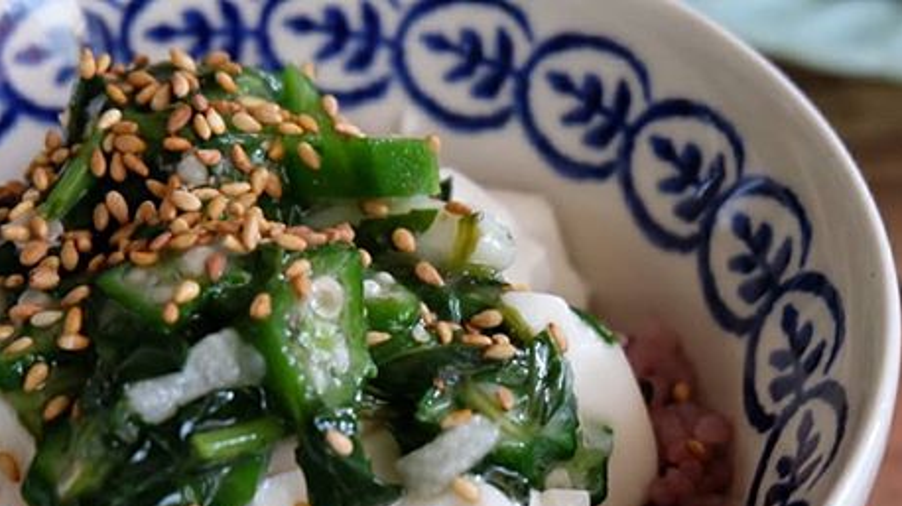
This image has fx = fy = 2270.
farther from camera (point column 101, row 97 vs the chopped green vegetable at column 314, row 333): point column 101, row 97
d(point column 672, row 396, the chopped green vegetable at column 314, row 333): 7.0 cm
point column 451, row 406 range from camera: 27.5 cm
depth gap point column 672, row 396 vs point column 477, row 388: 4.5 cm
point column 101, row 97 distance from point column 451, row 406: 7.4 cm
